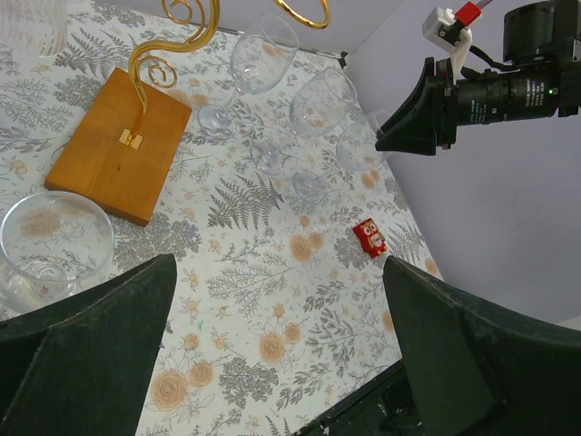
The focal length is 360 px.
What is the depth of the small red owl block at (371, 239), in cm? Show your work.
Real size ≈ 6.7 cm
Endpoints: (363, 222), (379, 254)
Size in pixels = √((379 - 363)² + (254 - 222)²) = 36 px
Distance = focal length × real size / size in pixels = 360 × 6.7 / 36 = 67.0 cm
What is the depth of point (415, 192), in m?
0.867
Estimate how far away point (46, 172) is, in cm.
41.5
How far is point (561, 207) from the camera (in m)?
0.652
